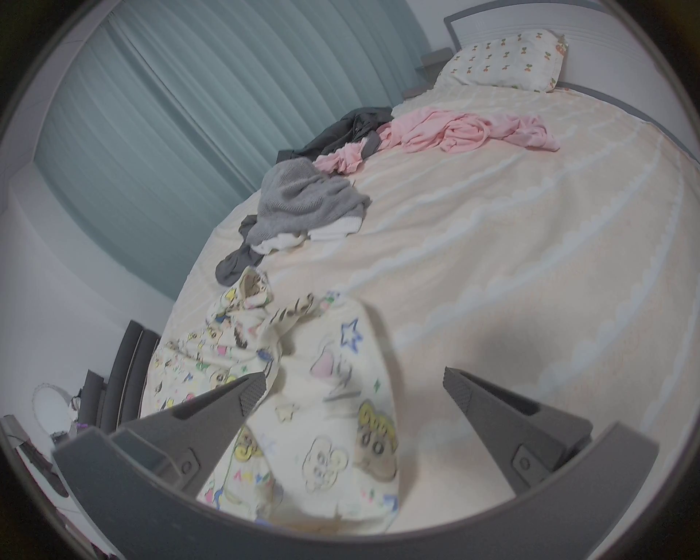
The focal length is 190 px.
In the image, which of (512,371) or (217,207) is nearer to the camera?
(512,371)

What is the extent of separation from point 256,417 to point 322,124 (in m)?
1.486

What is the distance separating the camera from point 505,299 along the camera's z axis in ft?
0.373

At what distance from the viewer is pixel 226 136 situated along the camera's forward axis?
0.923m

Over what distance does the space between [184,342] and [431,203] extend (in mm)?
568

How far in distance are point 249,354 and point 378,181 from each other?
33.5 centimetres

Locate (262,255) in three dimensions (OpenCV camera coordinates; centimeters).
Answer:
(-17.2, -5.0, 35.4)

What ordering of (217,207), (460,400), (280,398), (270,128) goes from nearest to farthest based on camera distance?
(460,400), (280,398), (270,128), (217,207)

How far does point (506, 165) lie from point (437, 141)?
0.531ft

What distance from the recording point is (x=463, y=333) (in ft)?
0.390

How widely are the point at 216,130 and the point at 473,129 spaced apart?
1.456 metres

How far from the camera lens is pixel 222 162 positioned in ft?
3.386

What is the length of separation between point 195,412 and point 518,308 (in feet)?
0.602

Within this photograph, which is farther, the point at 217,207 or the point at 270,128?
the point at 217,207

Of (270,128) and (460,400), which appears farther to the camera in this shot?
(270,128)

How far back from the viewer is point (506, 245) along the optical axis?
0.434 feet

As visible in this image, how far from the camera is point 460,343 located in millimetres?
116

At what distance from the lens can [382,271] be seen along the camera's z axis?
187 mm

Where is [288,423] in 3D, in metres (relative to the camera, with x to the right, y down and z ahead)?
(-0.054, 0.126, 0.139)

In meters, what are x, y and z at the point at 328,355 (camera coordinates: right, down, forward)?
(-0.018, 0.063, 0.153)

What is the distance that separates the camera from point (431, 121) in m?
0.284

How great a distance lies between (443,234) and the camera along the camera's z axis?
0.172 metres

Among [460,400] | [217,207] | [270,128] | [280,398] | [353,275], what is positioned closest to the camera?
[460,400]
